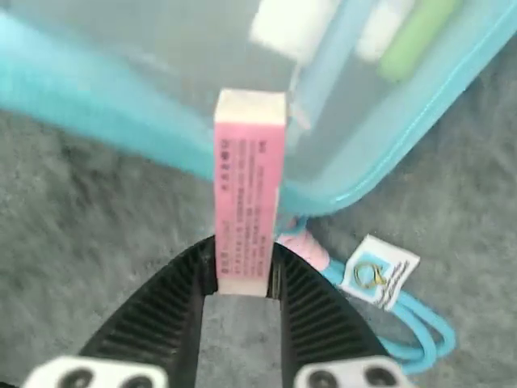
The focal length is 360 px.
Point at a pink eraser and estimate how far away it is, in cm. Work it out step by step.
Location: (250, 195)
Endpoints: (214, 191), (278, 194)
Size in pixels = sqrt((278 - 214)^2 + (194 - 191)^2) = 64 px
Actual size ≈ 1.6 cm
Depth = focal length * actual size / size in pixels = 360 * 1.6 / 64 = 9.0 cm
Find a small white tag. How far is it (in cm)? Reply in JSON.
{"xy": [373, 270], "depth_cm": 16.7}
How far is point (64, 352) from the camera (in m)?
0.193
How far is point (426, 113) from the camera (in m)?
0.136
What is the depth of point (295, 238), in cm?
16.0
